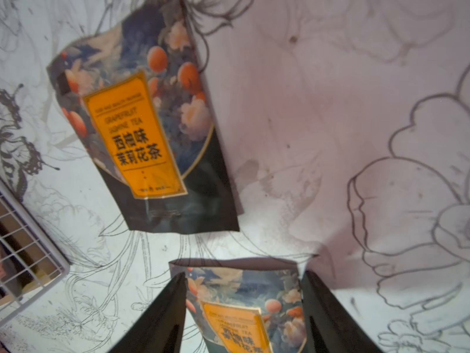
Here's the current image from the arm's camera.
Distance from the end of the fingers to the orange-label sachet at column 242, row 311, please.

I estimate 2.8cm.

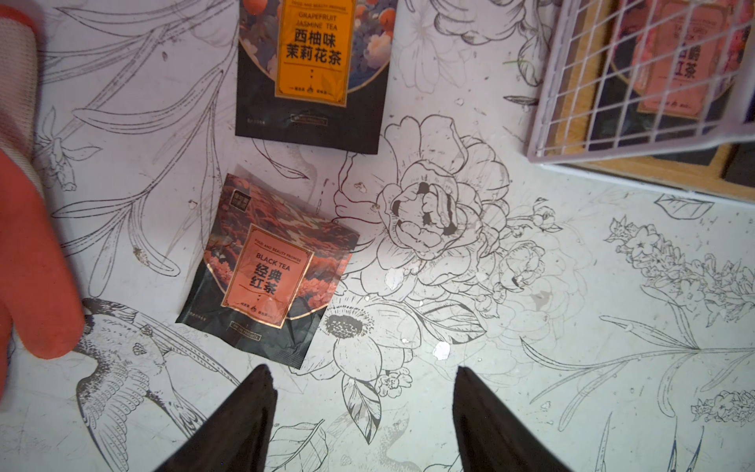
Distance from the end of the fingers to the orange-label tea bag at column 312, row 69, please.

I estimate 13.7cm.

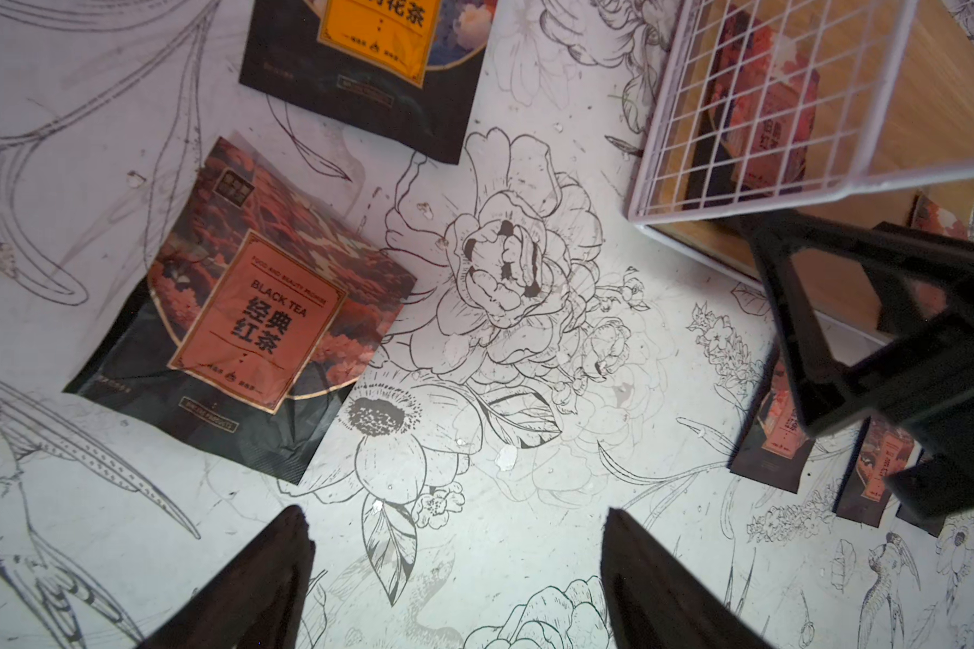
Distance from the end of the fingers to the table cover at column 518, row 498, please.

I estimate 9.5cm.

